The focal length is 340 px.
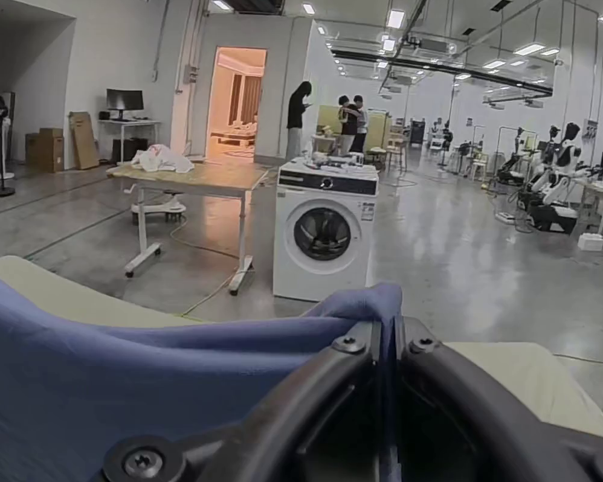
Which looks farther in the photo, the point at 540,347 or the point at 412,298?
the point at 412,298

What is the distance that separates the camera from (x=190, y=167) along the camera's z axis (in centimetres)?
225.7

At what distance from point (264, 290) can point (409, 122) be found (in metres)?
6.697

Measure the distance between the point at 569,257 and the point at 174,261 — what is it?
395.2 cm

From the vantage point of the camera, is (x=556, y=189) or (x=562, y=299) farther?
(x=556, y=189)

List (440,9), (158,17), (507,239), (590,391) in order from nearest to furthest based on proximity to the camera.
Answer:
(590,391), (507,239), (158,17), (440,9)

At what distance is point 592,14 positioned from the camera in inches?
155.68

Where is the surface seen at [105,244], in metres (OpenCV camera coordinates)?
(-1.695, 0.104, 2.730)

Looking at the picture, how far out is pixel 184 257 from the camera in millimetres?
2739

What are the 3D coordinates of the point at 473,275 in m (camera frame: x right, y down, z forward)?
(1.462, 0.342, 2.726)

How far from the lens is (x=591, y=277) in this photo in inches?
99.31

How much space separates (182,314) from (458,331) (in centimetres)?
165.0

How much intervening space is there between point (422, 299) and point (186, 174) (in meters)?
1.818

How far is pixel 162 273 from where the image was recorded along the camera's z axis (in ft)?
8.030

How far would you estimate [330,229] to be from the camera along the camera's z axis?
2.177 m

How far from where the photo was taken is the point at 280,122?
6.708 m

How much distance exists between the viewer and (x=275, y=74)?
6403mm

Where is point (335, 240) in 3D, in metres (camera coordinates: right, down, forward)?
(0.215, -0.001, 2.195)

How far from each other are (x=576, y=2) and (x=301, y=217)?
7.132 meters

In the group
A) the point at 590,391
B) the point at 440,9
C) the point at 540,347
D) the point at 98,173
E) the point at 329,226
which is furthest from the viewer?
the point at 440,9

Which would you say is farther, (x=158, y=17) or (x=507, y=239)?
(x=158, y=17)

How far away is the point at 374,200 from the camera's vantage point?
6.450 ft

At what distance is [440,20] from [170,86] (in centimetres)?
708.3
